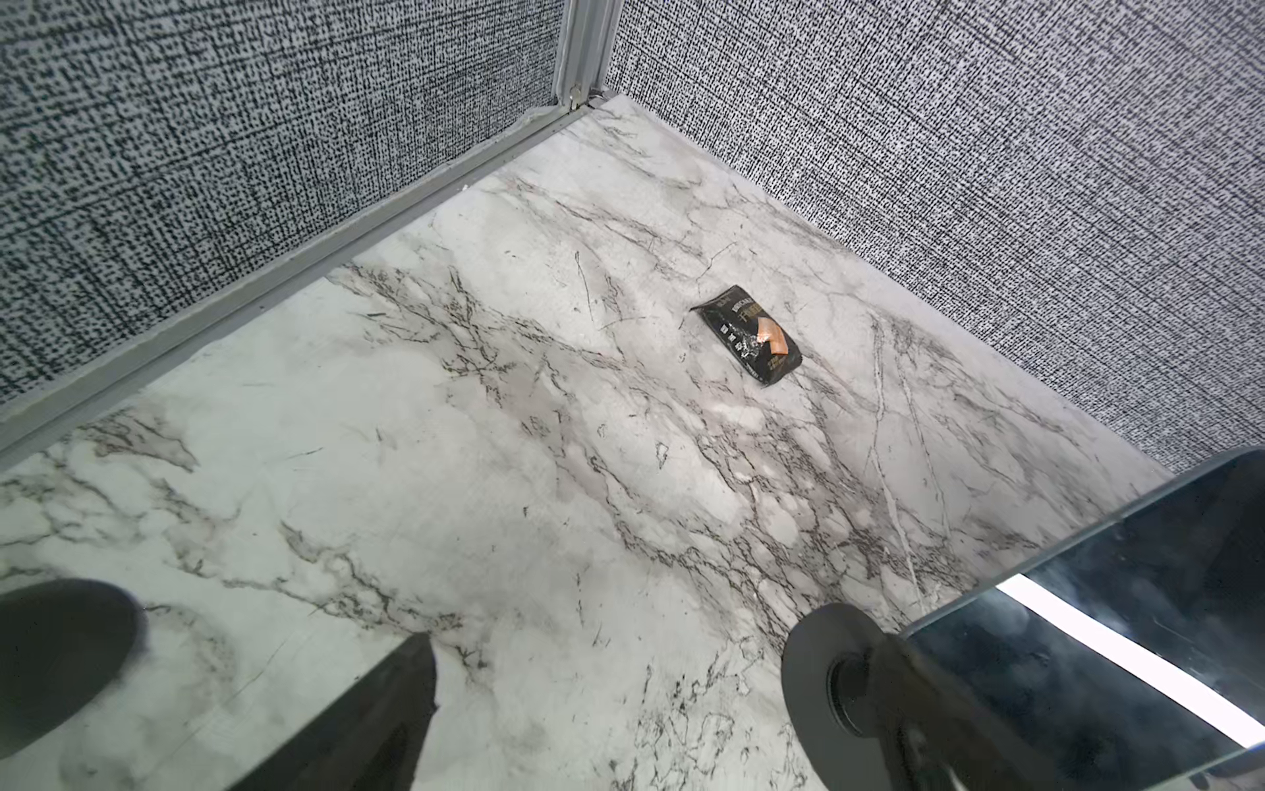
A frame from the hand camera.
The direction the dark round stand at pixel column 832, row 641 must move sideways to be horizontally centred in the image is left.
The dark round stand at pixel column 832, row 641 reaches the black snack packet at pixel column 735, row 317 after moving, by the camera's directions, 0.036 metres left, 0.175 metres up and 0.076 metres forward.
